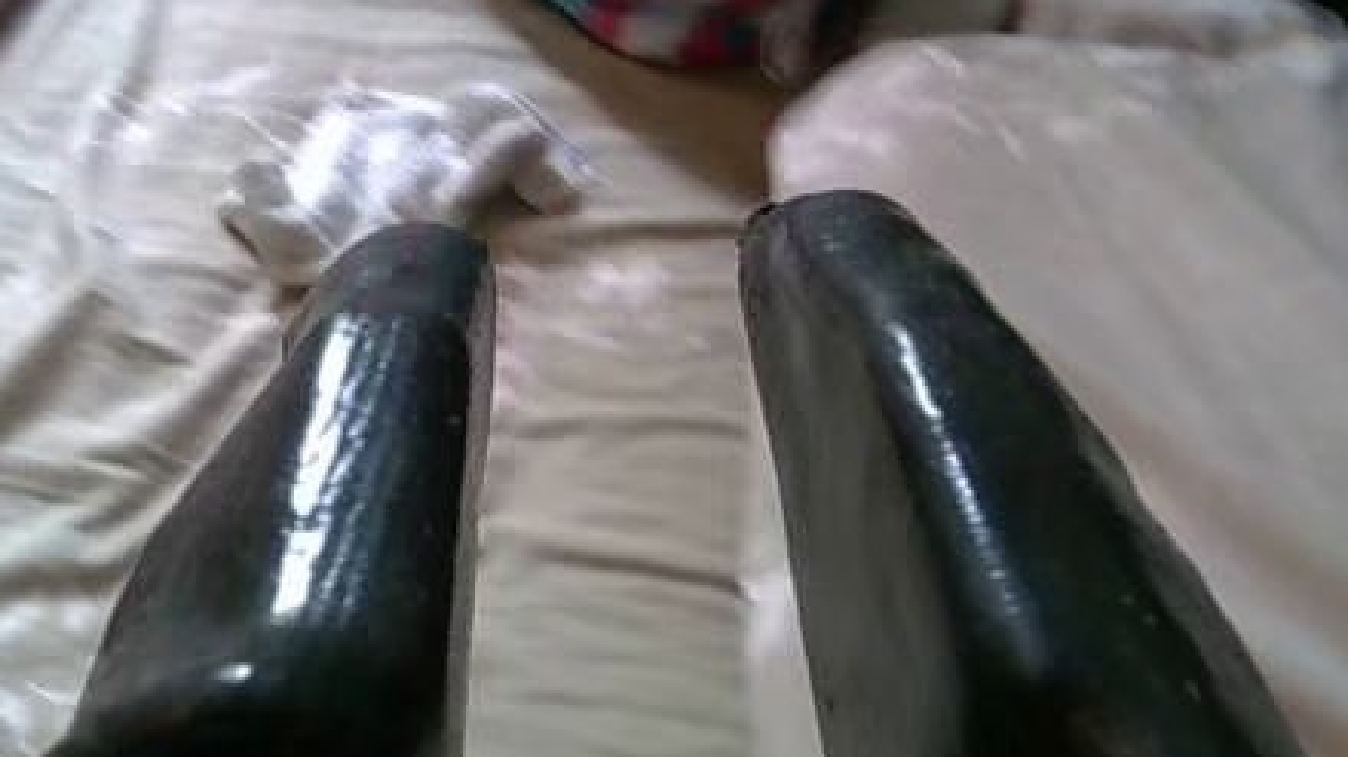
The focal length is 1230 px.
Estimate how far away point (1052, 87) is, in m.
0.561
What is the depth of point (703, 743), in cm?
43.6
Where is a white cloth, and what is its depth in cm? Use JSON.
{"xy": [393, 173], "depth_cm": 69.2}
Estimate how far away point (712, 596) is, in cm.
48.6
